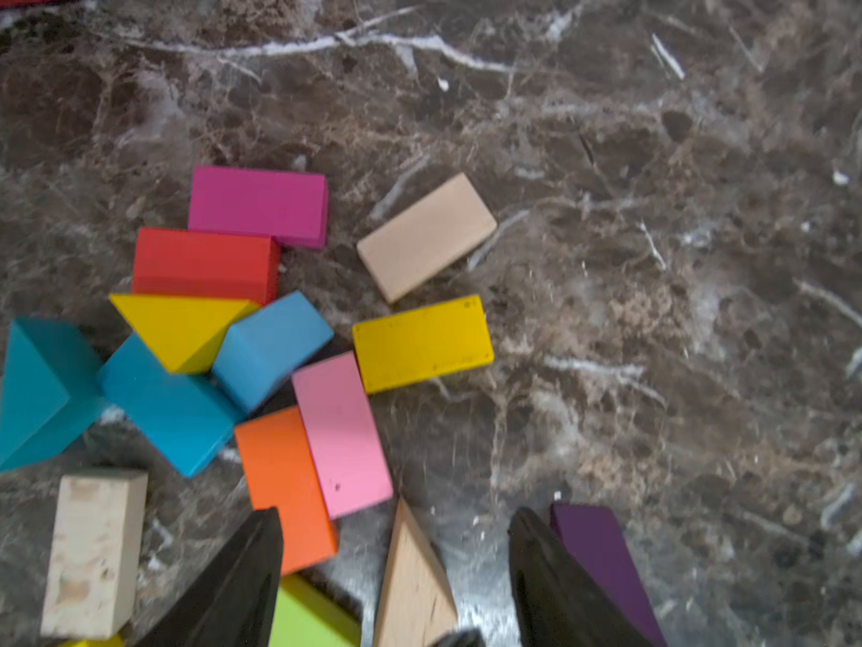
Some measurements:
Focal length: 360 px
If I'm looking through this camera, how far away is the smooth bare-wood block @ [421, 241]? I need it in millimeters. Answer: 164 millimeters
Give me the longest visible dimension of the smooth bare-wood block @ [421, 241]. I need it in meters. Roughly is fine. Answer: 0.06 meters
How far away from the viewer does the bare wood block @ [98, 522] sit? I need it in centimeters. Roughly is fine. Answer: 15 centimeters
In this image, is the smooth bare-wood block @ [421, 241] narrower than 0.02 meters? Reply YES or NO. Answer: NO
